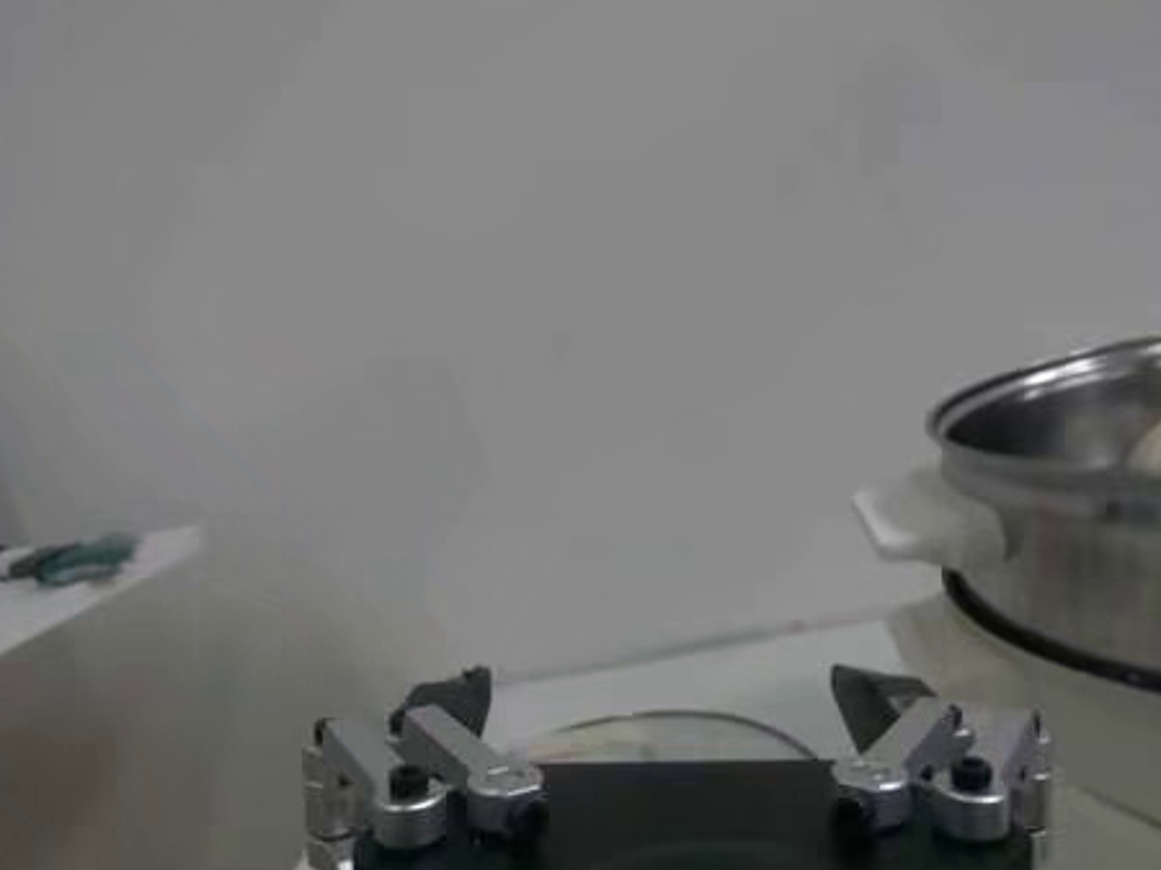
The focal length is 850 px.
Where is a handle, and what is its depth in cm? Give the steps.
Location: (930, 525)
Edge pixels: (860, 518), (997, 518)
Apparent size = 997 − 860 = 137 px
Physical size ≈ 5.4 cm
Depth = focal length × physical size ÷ apparent size = 850 × 5.4 ÷ 137 = 33.5 cm
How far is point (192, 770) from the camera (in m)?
0.805
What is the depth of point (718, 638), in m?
0.738
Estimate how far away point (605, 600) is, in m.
0.738
